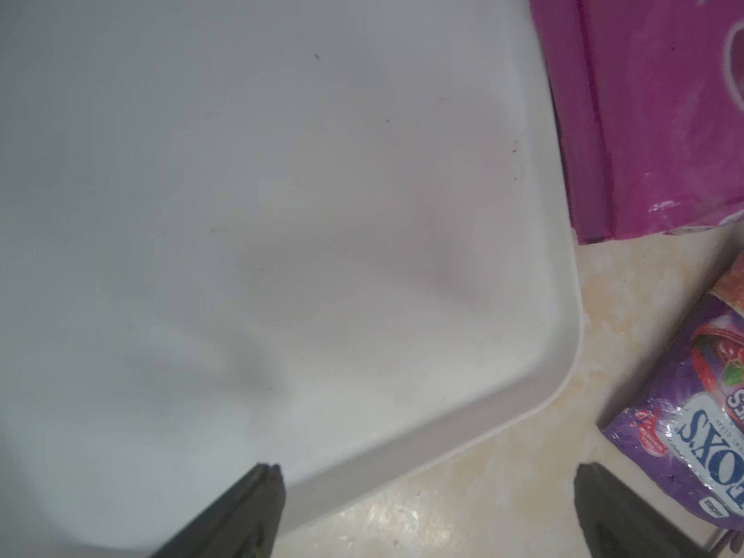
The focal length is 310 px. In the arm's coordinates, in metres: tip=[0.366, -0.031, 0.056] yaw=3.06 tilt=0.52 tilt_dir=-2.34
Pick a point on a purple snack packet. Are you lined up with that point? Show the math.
Purple snack packet: at (716, 428)
Where the gripper would land: (383, 410)
Gap right in the picture ≈ 0.180 m
Gap up in the picture ≈ -0.028 m
Picture right, in the arm's axes = (cos(yaw), sin(yaw)) = (cos(3.06), sin(3.06)) = (-0.997, 0.082)
Picture up, in the arm's axes = (-sin(yaw), cos(yaw)) = (-0.082, -0.997)
Move = gap right · picture right + gap up · picture up = 0.180 · (-0.997, 0.082) + (-0.028) · (-0.082, -0.997) = (-0.177, 0.043) m
Goal = tip + move = (0.366, -0.031) + (-0.177, 0.043) = (0.189, 0.012) m
Length of the move = √((-0.177)² + 0.043²) = 0.182 m
Lined up (within 0.02 m)? 0.182 ≥ 0.02, so no
